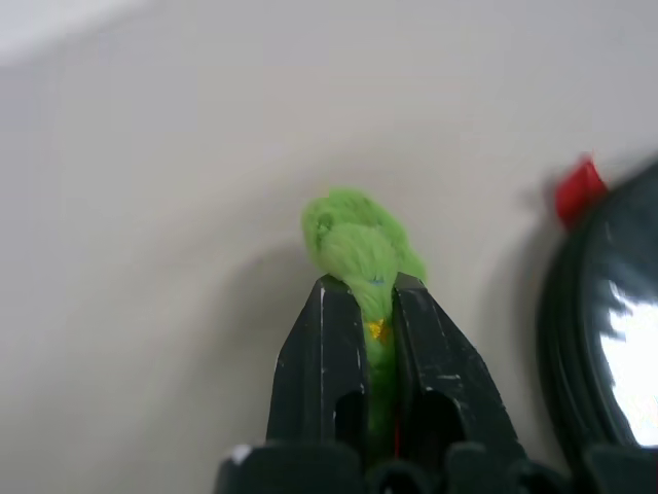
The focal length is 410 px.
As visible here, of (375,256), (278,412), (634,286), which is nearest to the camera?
(278,412)

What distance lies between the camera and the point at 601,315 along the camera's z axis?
120mm

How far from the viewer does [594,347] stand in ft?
0.378

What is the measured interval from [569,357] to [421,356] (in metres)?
0.075

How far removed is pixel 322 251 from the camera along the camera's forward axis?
93mm

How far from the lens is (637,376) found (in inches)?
4.41

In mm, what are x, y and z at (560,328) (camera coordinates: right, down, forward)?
(70, 25, 123)

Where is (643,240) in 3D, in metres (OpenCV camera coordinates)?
(0.103, -0.002, 0.133)

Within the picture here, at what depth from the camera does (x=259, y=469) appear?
0.163 feet

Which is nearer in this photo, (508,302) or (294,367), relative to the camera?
(294,367)

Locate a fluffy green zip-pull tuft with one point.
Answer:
(354, 236)

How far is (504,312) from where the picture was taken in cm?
14.2

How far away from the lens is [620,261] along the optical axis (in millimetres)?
129

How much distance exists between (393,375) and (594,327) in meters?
0.079

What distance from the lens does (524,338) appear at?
0.444ft

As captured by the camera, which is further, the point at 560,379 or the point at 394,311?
the point at 560,379
